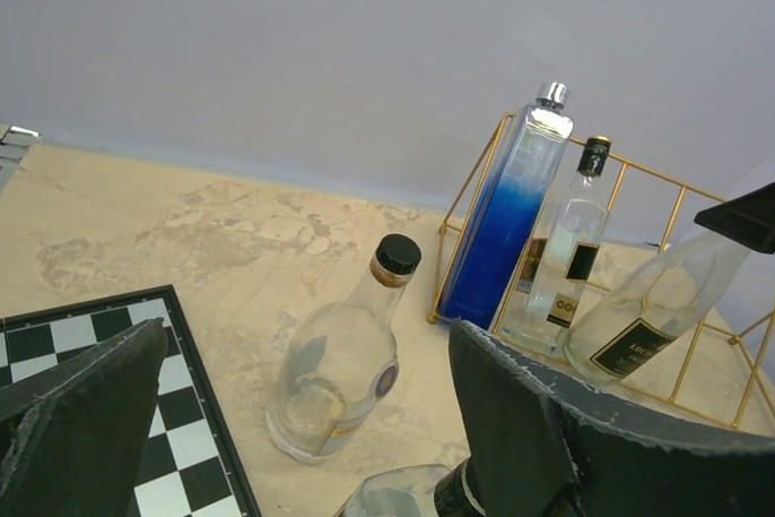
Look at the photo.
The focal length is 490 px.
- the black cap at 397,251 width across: 27 millimetres.
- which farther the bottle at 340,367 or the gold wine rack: The gold wine rack.
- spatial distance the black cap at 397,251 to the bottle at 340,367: 105 millimetres.
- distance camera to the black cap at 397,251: 310 millimetres.
